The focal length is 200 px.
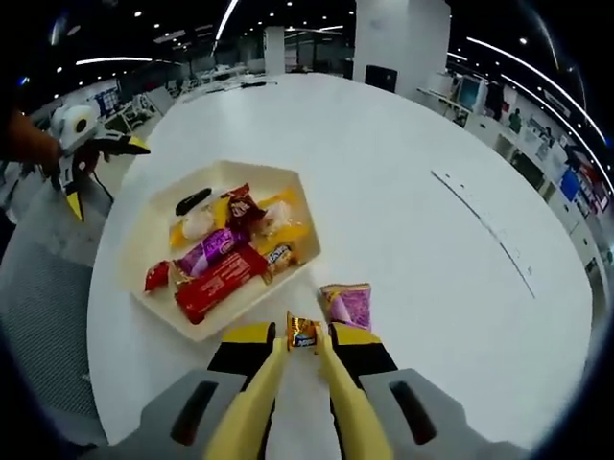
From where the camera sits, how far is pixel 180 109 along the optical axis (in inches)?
27.04

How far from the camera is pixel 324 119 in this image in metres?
0.446

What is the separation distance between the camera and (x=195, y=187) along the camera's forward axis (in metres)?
0.235

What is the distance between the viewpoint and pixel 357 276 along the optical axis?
0.180m

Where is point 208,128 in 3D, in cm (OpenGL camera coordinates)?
(-24.8, 27.7, -43.6)

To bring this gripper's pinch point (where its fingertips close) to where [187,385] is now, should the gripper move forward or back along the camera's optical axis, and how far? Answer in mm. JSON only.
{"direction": "back", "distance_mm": 82}

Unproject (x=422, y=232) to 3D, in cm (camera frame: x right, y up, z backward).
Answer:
(14.3, 0.3, -21.4)

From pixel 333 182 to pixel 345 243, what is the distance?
0.346 feet

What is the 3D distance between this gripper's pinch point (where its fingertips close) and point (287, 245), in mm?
72

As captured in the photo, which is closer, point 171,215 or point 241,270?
point 241,270

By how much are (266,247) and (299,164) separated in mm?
174

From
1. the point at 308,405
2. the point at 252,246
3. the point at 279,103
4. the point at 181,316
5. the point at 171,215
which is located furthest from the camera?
the point at 279,103

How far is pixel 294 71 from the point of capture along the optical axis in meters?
4.419

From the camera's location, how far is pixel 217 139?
380 mm

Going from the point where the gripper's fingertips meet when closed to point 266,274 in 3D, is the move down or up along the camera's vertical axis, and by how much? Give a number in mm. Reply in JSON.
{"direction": "up", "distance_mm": 21}

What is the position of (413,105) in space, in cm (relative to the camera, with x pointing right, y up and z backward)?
(50.8, 59.8, -69.9)

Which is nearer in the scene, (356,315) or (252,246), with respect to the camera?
(356,315)

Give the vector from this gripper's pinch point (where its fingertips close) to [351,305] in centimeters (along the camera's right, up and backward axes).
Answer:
(2.6, 0.0, -2.0)

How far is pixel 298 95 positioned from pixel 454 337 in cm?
83.3

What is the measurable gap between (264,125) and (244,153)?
0.147 m

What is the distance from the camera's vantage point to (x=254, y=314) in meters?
0.156

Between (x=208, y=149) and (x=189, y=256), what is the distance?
0.918ft

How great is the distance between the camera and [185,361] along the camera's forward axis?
0.124 meters

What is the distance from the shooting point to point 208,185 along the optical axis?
244 millimetres

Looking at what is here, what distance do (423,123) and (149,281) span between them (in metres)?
0.783

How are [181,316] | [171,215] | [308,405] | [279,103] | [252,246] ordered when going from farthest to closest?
[279,103] → [171,215] → [252,246] → [181,316] → [308,405]

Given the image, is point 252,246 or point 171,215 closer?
point 252,246
